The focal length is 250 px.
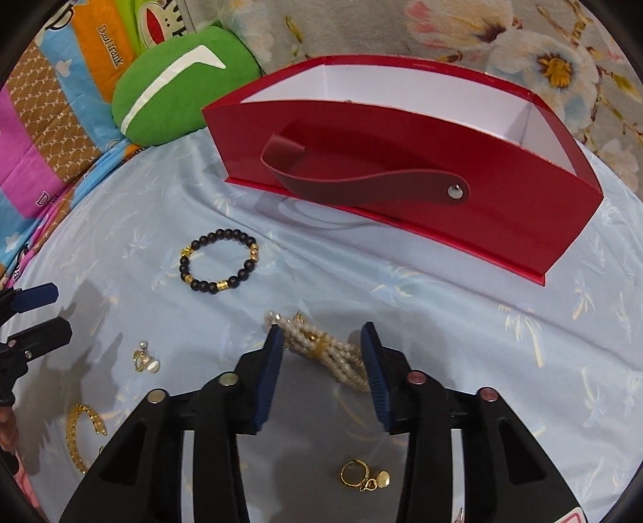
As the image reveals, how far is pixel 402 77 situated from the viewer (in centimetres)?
26.2

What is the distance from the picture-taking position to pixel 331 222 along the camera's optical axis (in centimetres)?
19.1

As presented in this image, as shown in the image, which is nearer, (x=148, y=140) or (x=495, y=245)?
(x=495, y=245)

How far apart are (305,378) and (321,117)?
0.156 meters

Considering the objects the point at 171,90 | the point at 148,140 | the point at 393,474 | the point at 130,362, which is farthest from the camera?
the point at 148,140

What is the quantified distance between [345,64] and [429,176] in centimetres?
29.8

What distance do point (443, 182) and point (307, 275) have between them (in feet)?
0.341

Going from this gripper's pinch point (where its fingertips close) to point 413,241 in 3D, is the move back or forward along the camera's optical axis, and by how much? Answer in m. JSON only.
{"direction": "forward", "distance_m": 0.043}

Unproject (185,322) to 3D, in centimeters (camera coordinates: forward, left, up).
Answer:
(14.6, 9.2, -3.5)

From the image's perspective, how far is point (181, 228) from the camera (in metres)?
0.206

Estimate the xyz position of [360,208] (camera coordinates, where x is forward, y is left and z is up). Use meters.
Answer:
(0.196, -0.030, 0.050)

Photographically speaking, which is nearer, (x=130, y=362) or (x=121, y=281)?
(x=130, y=362)

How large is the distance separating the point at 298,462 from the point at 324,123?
0.195 m

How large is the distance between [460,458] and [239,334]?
14.2cm

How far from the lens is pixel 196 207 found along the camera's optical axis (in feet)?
0.732

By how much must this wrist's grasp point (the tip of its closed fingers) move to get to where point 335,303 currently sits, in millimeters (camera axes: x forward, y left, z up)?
(16, -6, 17)

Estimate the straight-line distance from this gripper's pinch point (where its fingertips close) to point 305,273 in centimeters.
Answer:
4.8

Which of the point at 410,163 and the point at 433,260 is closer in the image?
the point at 410,163

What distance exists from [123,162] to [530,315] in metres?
0.703

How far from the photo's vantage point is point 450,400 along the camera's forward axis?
67 millimetres

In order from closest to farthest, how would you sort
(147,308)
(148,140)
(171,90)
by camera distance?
(147,308), (171,90), (148,140)

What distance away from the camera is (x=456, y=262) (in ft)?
0.515

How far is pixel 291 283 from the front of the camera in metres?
0.156

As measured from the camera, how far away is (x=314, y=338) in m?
0.127

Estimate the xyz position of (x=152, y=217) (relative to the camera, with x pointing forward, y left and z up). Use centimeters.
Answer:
(22.8, 19.1, 5.9)

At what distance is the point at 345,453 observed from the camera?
9.5 centimetres

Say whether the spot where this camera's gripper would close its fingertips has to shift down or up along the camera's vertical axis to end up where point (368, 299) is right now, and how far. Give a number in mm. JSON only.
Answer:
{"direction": "up", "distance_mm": 19}
